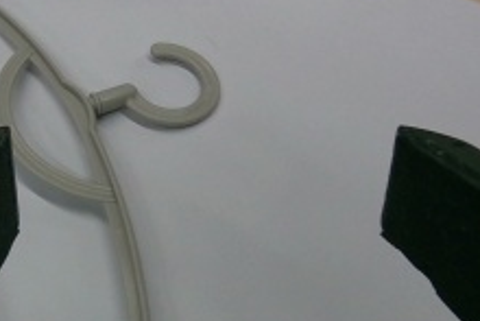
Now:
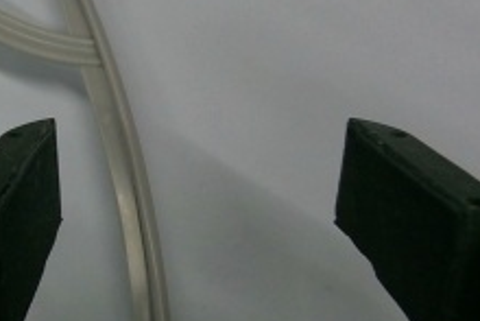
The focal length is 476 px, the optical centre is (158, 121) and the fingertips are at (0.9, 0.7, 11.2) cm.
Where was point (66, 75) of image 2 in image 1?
[94, 207]
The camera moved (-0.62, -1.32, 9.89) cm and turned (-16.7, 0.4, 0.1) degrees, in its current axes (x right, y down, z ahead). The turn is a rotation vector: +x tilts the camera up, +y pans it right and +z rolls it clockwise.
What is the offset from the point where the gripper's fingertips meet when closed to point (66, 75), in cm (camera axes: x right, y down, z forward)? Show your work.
Match in image 1: (94, 207)
Lens distortion: small
Corrected for the turn = (94, 207) rotated by (16.7, -0.4, -0.1) degrees = (91, 67)
Shift in x = 91 - 66 = 25 px
Pixels from centre = 91 - 158 = -67 px
Depth = (focal length * move right - pixels from centre * move ahead) / shift = (476 * (-0.62) - (-67) * 9.89) / 25 = (-295.12 - (-662.63)) / 25 = 367.51 / 25 = 14.7 cm
Right of the camera = (x - centre x) * depth / focal length = (66 - 158) * 14.7 / 476 = -2.8 cm
Down from the camera = (y - centre y) * depth / focal length = (75 - 121) * 14.7 / 476 = -1.4 cm
Offset = (right, down, depth) - fingertips = (-2.8, -1.4, 14.7) - (0.9, 0.7, 11.2) = (-3.7, -2.1, 3.5) cm
Between the fingers? no
